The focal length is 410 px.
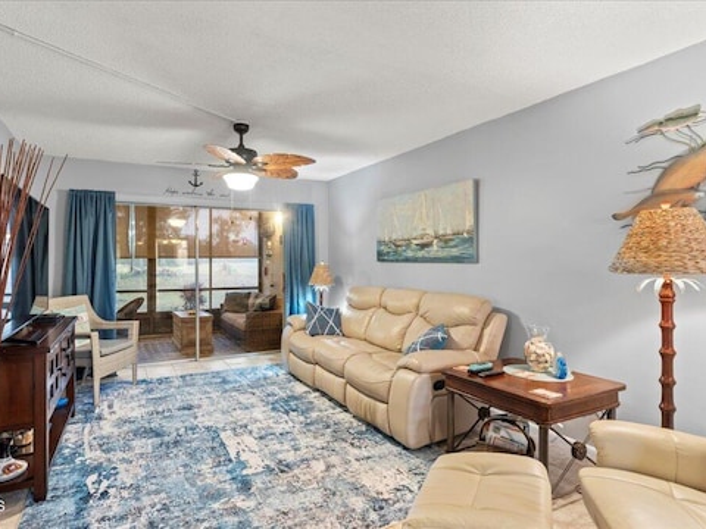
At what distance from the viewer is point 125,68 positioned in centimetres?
231

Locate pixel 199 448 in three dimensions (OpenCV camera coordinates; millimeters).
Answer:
(-1078, 1283, 2739)

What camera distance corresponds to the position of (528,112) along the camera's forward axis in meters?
3.23

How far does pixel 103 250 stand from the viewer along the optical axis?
4.50m

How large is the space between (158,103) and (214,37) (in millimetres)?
1073

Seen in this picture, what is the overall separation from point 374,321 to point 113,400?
262 cm

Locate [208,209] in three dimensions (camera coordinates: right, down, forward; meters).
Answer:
(-1.94, -0.73, 5.25)

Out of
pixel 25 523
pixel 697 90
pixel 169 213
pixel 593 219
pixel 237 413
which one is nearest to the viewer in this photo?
pixel 25 523

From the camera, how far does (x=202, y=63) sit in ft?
7.56

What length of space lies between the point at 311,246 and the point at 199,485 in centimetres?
386

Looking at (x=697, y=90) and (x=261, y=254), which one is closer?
(x=697, y=90)

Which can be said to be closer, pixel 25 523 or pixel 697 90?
pixel 25 523

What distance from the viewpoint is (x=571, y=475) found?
265cm

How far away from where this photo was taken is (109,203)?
4.51 m

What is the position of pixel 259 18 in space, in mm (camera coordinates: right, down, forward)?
(-452, -1171, 1904)

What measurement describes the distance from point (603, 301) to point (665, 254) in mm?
902

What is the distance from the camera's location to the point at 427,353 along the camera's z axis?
3029mm

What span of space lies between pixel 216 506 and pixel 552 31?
3.00 m

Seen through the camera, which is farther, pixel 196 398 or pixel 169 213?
pixel 169 213

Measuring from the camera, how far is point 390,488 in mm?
2384

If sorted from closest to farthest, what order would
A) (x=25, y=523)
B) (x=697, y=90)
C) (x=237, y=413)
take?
(x=25, y=523) < (x=697, y=90) < (x=237, y=413)

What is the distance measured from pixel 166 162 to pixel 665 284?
175 inches

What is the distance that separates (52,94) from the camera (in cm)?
263
